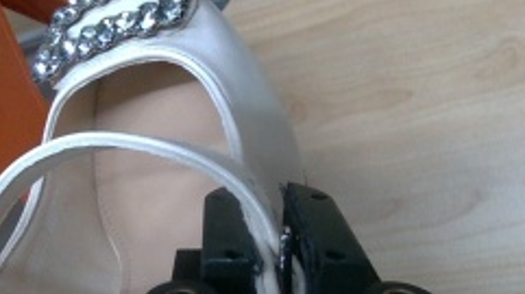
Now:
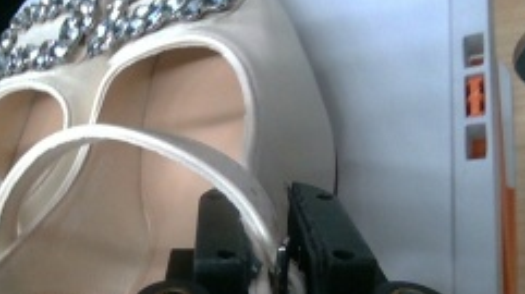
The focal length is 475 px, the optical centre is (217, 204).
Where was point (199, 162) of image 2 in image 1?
moved
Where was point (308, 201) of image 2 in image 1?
on the gripper
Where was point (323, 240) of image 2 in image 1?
on the gripper
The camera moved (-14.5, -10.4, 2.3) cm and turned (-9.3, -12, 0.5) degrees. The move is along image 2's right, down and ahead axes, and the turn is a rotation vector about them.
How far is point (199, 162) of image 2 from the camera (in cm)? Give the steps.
In image 1: it moved, so can't triangulate
Depth ≈ 9.3 cm
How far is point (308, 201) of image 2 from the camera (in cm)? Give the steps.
In image 1: it moves with the camera, so can't triangulate
Depth ≈ 9.7 cm
